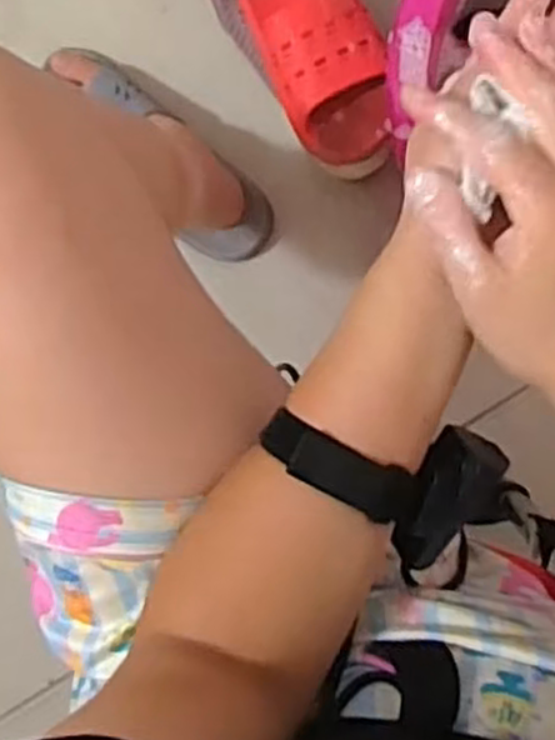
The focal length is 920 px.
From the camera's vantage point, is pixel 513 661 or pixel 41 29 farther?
pixel 41 29

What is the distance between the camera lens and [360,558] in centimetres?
42.7

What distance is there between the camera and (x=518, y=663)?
446 millimetres

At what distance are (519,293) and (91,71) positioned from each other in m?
0.590

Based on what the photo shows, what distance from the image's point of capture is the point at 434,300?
41.6 cm

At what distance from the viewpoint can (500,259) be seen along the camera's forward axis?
39.4 centimetres

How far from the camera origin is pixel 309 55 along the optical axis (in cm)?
73.1

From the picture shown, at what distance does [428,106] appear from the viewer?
391 mm

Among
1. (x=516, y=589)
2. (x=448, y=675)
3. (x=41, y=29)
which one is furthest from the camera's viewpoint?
(x=41, y=29)

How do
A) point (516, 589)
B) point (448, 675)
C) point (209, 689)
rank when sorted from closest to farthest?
point (209, 689) → point (448, 675) → point (516, 589)

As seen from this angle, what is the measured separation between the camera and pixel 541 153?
0.387 m

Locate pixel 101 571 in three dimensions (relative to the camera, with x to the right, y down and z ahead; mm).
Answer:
(-84, 97, 448)

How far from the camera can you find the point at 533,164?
0.377 meters

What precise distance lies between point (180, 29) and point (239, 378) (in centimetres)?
53.3

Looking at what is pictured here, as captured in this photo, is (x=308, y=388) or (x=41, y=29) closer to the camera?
(x=308, y=388)

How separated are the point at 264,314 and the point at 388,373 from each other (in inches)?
20.04

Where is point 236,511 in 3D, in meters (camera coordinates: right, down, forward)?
(-0.018, 0.064, 0.420)

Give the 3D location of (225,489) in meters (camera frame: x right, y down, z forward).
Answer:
(-0.024, 0.055, 0.430)

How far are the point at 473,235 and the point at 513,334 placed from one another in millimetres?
45

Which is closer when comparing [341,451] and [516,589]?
[341,451]

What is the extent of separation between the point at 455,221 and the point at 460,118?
0.146 ft

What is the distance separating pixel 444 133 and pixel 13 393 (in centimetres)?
22.9

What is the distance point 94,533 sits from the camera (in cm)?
43.8
